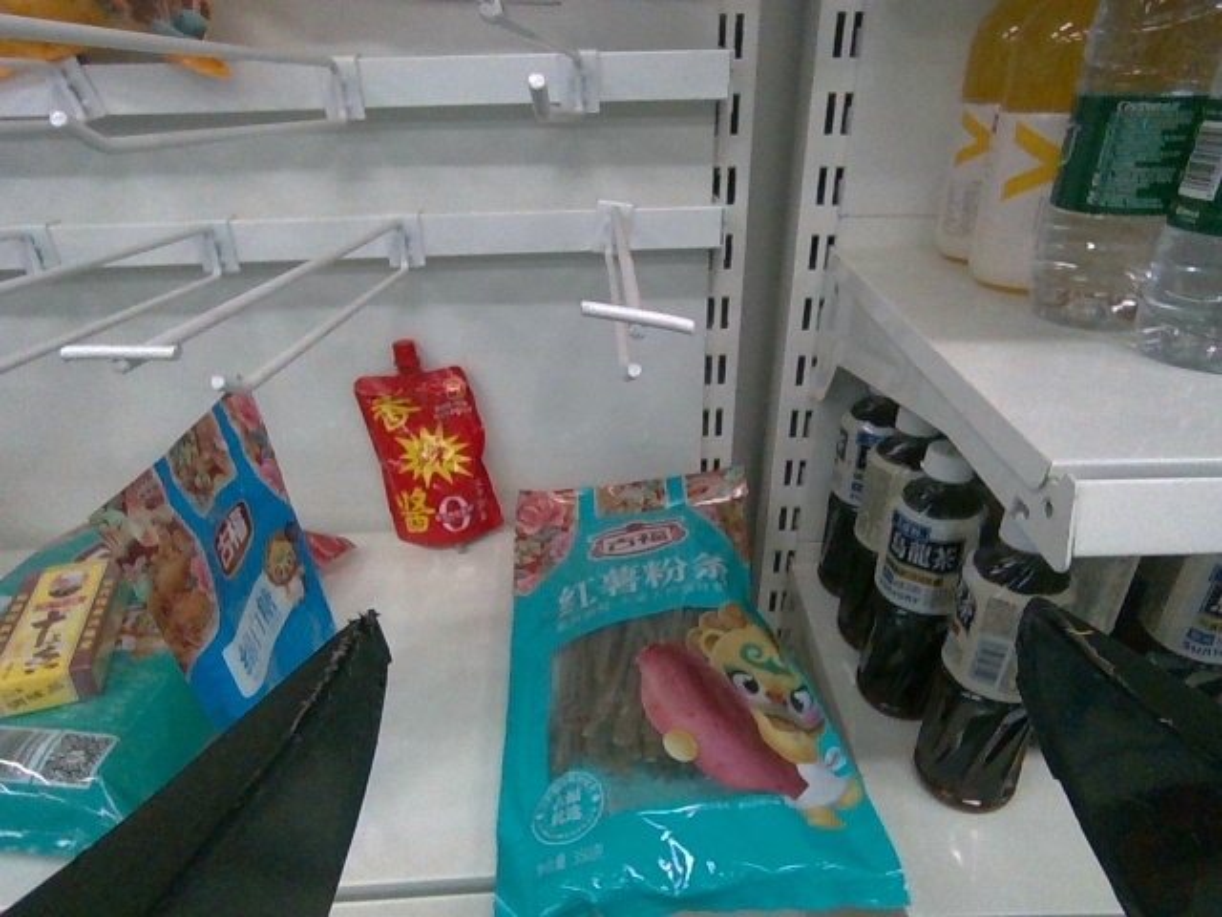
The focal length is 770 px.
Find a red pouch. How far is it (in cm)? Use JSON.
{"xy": [430, 459], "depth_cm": 63.8}
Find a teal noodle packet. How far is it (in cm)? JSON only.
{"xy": [680, 707], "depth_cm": 44.1}
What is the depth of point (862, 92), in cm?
53.7
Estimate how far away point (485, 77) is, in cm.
49.0
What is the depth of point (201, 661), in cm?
34.8
